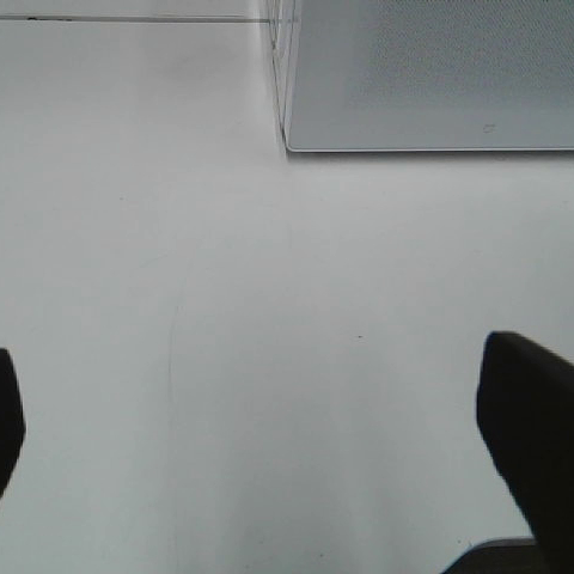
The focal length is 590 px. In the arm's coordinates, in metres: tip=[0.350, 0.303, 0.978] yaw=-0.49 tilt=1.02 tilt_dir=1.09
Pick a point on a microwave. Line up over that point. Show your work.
Microwave: pixel (377, 74)
Where the gripper would land: below the picture
Gap right in the picture ≈ 0.108 m
Gap up in the picture ≈ 0.378 m
Picture right, in the arm's axes = (cos(yaw), sin(yaw)) = (cos(-0.49), sin(-0.49)) = (0.882, -0.471)
Picture up, in the arm's axes = (-sin(yaw), cos(yaw)) = (0.471, 0.882)
Move = gap right × picture right + gap up × picture up = 0.108 × (0.882, -0.471) + 0.378 × (0.471, 0.882) = (0.273, 0.283) m
Target = tip + move = (0.350, 0.303) + (0.273, 0.283) = (0.623, 0.586) m
Length of the move = √(0.273² + 0.283²) = 0.393 m
Lined up already (within 0.02 m)? 0.393 ≥ 0.02, so no
